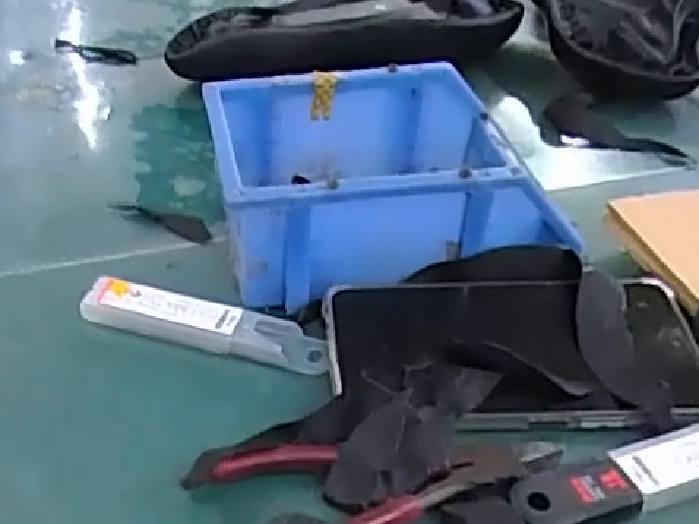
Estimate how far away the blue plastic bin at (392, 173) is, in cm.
47.2
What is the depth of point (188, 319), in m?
0.43
